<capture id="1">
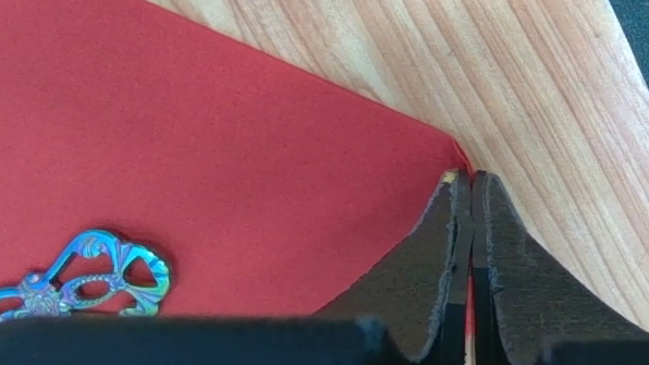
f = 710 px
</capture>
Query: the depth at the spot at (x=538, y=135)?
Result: 14.3 cm
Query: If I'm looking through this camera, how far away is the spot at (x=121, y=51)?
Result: 15.9 cm
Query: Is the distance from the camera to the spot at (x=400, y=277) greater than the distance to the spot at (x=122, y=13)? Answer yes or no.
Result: no
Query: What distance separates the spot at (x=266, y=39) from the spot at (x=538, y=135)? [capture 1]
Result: 6.0 cm
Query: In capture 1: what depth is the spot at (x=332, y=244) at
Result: 16.4 cm
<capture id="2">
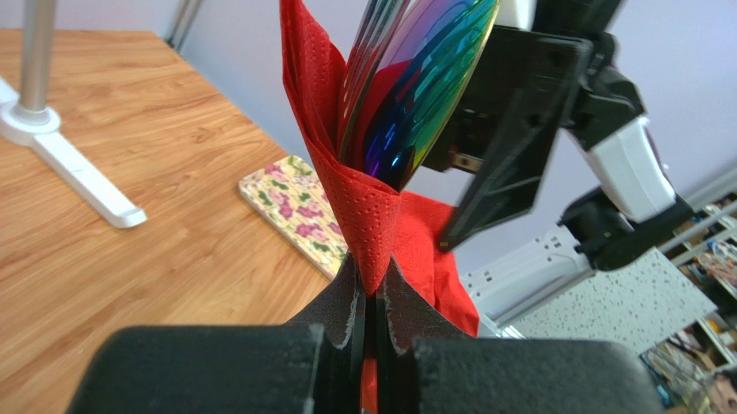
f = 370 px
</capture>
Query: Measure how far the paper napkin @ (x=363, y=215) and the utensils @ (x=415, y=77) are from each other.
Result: 3.6 cm
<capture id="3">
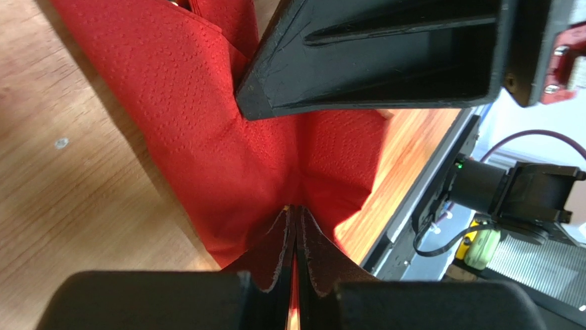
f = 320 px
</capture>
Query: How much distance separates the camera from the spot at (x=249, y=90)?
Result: 10.7 cm
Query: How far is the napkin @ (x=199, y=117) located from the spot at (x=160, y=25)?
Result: 2.8 cm
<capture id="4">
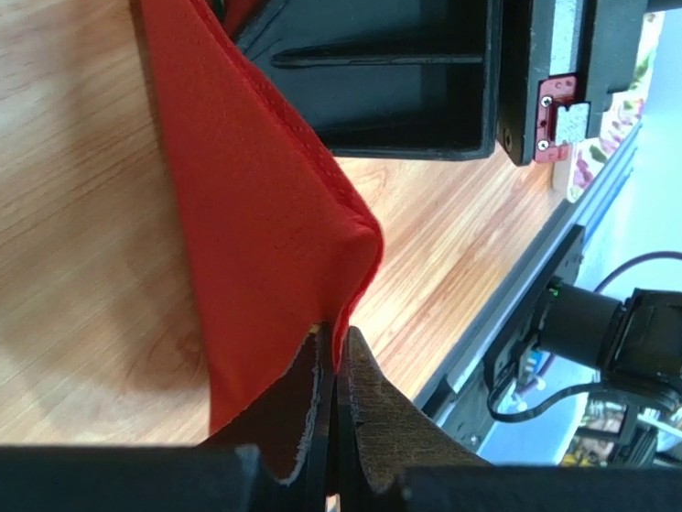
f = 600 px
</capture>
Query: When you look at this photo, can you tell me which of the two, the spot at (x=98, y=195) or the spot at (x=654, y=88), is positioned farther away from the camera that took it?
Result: the spot at (x=654, y=88)
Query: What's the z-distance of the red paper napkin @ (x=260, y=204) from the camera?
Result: 13.4 cm
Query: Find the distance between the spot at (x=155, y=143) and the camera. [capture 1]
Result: 16.5 cm
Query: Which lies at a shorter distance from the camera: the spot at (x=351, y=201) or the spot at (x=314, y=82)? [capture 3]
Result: the spot at (x=314, y=82)
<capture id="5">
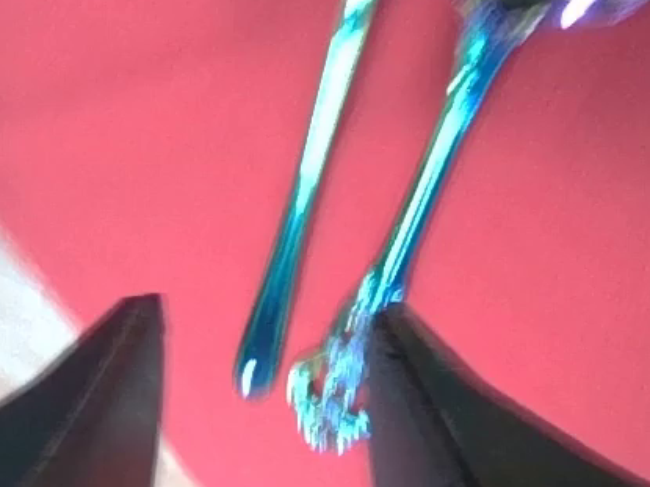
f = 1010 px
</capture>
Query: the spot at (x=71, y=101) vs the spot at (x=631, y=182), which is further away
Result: the spot at (x=71, y=101)
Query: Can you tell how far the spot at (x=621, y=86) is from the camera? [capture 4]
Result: 12.3 cm
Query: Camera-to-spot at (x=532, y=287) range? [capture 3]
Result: 347.7 cm
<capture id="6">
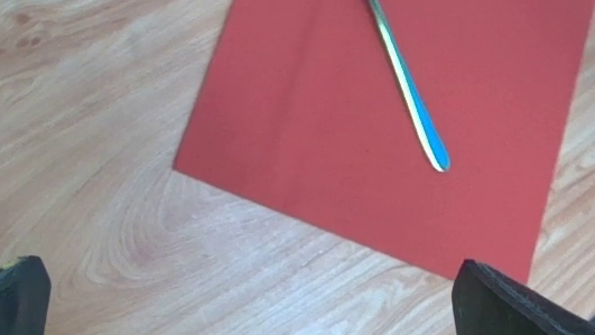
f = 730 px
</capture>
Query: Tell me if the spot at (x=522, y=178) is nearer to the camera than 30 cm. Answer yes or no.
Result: no
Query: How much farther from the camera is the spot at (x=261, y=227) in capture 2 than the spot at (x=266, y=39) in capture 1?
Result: 47.9 cm
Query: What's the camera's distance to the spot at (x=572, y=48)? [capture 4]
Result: 12.0 cm
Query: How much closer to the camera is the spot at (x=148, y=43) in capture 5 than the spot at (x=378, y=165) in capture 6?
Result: 17.3 cm
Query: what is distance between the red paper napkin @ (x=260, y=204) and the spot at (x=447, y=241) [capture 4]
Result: 21.8 cm
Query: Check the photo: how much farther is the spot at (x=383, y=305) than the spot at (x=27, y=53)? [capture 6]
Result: 5.2 cm
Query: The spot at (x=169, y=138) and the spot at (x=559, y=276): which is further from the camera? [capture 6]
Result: the spot at (x=559, y=276)
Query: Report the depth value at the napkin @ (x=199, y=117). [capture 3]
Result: 10.0 cm
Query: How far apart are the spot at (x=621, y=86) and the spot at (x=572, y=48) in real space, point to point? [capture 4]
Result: 1.4 cm
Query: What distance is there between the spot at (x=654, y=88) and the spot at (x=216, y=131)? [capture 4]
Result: 66.9 cm
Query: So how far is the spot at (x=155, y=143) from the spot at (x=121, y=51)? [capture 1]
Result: 2.1 cm
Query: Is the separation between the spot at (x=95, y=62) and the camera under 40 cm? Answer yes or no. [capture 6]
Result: yes
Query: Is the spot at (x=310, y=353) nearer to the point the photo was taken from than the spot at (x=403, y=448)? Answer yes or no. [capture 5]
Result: no
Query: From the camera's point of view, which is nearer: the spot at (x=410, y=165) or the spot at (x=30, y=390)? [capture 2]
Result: the spot at (x=410, y=165)
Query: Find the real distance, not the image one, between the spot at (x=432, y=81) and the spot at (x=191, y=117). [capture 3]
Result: 7.3 cm
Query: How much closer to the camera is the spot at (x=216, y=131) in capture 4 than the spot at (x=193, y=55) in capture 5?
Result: 6.0 cm
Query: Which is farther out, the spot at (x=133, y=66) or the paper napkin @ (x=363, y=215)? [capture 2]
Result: the spot at (x=133, y=66)
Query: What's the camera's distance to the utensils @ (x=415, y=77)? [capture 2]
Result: 9.1 cm
